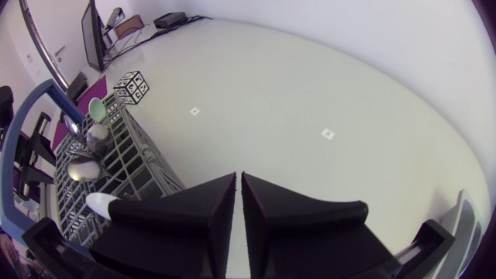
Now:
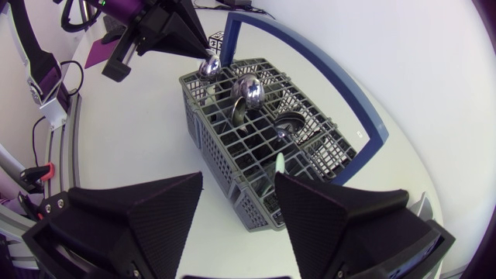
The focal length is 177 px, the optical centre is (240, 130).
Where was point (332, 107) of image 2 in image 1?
[270, 106]
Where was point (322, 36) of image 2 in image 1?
[259, 11]
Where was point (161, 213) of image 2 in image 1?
on the gripper
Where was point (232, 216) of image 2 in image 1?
out of view
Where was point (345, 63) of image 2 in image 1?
[297, 30]
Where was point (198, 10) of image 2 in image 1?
[134, 49]
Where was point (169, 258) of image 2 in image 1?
on the gripper
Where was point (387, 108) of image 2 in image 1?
[376, 63]
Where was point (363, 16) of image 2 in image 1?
out of view
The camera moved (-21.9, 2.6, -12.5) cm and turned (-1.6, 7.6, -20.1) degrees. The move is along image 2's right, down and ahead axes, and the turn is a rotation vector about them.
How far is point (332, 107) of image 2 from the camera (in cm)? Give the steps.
In image 1: (270, 106)
Lens distortion: too large to triangulate
Estimated depth ≈ 42.4 cm
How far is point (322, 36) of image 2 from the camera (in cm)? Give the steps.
In image 1: (259, 11)
Lens distortion: too large to triangulate
Estimated depth ≈ 62.1 cm
